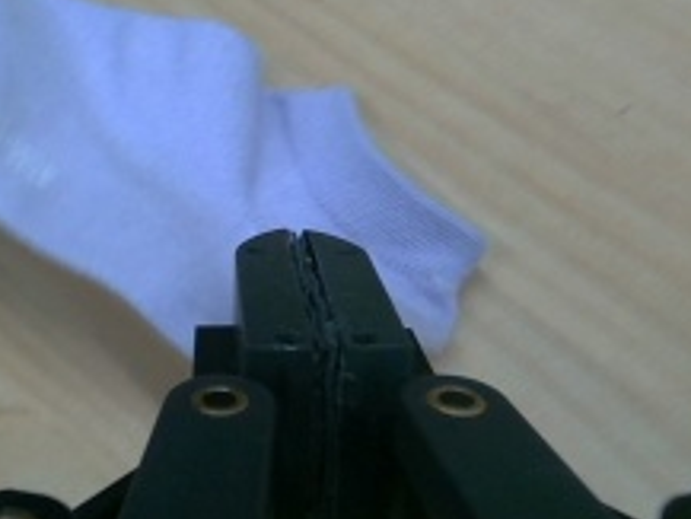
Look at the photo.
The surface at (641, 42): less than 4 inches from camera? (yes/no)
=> No.
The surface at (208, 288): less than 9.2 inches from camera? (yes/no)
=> Yes.
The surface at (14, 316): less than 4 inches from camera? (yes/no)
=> No.
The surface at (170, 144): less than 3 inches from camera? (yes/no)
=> No.
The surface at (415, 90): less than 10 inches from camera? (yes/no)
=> Yes.
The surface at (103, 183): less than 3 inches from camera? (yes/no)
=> No.
